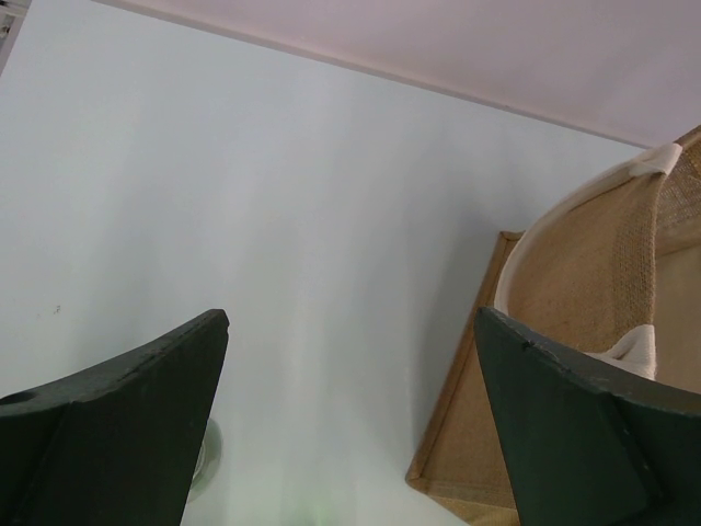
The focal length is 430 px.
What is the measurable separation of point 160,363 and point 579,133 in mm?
791

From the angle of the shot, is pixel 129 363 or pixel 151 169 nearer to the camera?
pixel 129 363

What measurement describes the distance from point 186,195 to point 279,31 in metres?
0.281

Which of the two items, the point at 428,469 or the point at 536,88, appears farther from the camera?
the point at 536,88

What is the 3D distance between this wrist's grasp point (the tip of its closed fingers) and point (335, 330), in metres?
0.302

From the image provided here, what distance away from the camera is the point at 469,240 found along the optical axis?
21.69 inches

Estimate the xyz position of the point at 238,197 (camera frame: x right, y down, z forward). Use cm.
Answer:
(-12.6, -7.5, 46.6)

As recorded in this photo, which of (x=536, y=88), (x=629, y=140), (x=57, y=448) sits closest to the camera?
(x=57, y=448)

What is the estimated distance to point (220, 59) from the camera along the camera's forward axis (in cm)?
52.8

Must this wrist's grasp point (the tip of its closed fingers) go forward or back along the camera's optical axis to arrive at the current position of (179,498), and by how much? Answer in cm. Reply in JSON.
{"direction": "back", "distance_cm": 3.9}

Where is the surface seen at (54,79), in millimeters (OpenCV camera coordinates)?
(-317, -198, 448)

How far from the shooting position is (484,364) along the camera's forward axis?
13.8 cm

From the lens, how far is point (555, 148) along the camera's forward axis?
68.2cm

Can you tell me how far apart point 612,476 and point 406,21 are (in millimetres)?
608

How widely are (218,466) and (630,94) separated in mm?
788

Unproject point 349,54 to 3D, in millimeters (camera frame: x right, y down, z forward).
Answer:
(-6, -301, 603)

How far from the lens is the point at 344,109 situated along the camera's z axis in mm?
564

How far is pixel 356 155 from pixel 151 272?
28.0cm

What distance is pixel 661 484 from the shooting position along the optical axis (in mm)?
61

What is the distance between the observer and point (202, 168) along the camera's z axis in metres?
0.465

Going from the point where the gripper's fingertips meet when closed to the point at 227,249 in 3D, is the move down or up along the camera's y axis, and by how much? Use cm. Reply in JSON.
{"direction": "up", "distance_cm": 3.5}

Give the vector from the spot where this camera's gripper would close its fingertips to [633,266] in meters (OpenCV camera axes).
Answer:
(0.178, -0.017, 0.118)

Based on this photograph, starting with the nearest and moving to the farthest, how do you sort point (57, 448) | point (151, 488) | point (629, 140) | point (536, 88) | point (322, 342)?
point (57, 448), point (151, 488), point (322, 342), point (536, 88), point (629, 140)

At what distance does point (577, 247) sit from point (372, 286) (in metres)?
0.216

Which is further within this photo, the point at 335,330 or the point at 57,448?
the point at 335,330

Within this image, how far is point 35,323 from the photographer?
1.183ft

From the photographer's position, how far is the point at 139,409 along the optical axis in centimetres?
9.1
